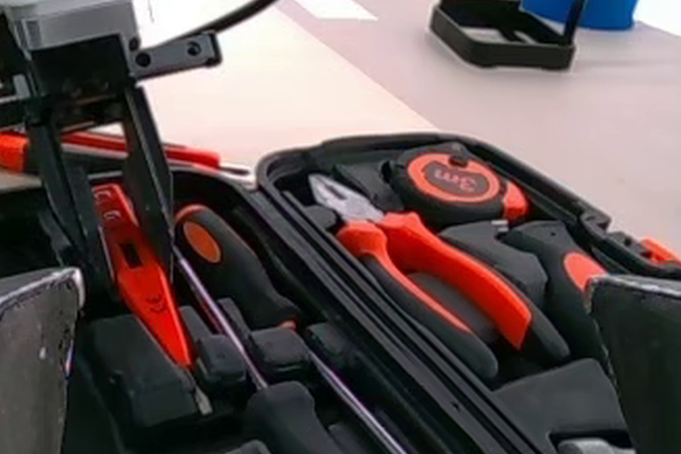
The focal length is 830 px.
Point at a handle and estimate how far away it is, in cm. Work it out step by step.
Pixel: (230, 267)
Endpoints: (209, 287), (255, 253)
Apparent span = √((255 − 209)² + (287 − 253)²) = 57 px
Real span ≈ 2.2 cm
Distance = focal length × real span / apparent span = 830 × 2.2 / 57 = 32.0 cm
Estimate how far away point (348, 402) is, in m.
0.269
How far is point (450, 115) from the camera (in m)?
0.556
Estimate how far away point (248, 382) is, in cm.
27.2
